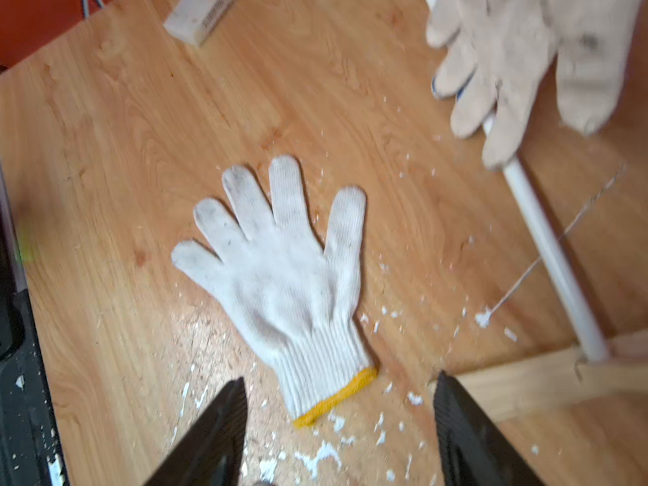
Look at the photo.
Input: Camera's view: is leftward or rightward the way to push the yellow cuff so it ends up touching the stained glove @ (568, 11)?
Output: rightward
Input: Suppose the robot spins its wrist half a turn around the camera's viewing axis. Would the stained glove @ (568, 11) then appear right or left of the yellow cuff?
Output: left
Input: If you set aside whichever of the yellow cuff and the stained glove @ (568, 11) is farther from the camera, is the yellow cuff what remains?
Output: no
